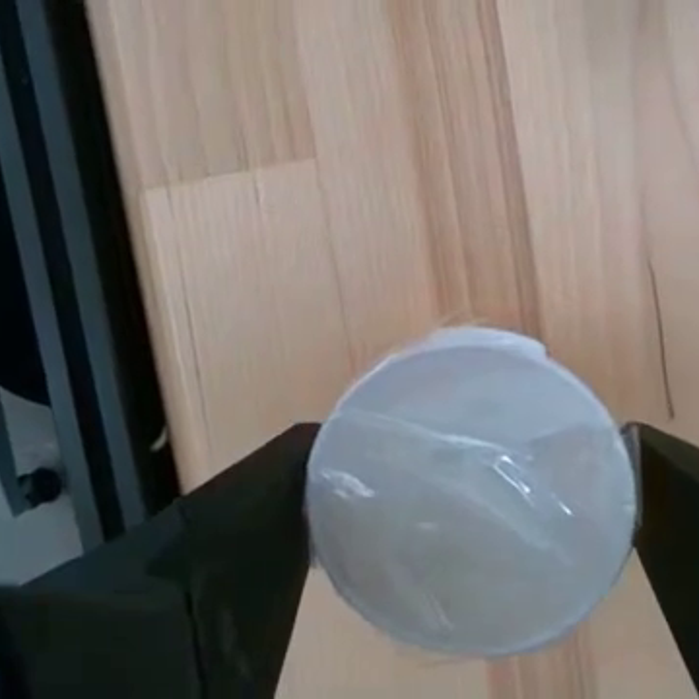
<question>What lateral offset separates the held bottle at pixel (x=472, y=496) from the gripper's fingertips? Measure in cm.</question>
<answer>Left: 0.3 cm.</answer>
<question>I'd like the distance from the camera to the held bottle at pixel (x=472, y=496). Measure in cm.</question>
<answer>8.7 cm.</answer>
